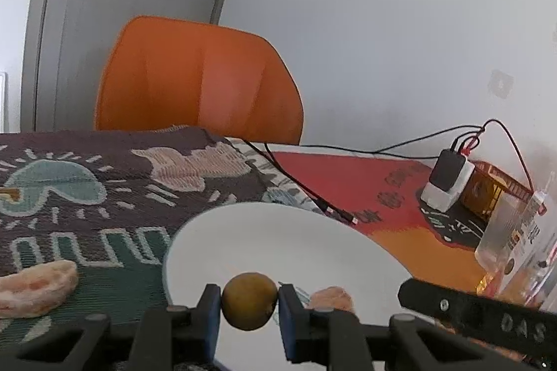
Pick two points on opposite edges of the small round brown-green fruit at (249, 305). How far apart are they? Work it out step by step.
Actual span ≈ 2.3 cm
Endpoints: (249, 272), (249, 331)
Span in pixels = 331 − 272 = 59 px
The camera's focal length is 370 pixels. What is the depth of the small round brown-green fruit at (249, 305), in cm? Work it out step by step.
Depth = focal length × actual span / span in pixels = 370 × 2.3 / 59 = 14.4 cm
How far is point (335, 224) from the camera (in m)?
0.337
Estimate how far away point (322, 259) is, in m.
0.320
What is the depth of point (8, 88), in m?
1.272
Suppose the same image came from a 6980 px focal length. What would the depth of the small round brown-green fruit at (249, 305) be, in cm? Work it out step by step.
Depth = focal length × actual span / span in pixels = 6980 × 2.3 / 59 = 272.1 cm
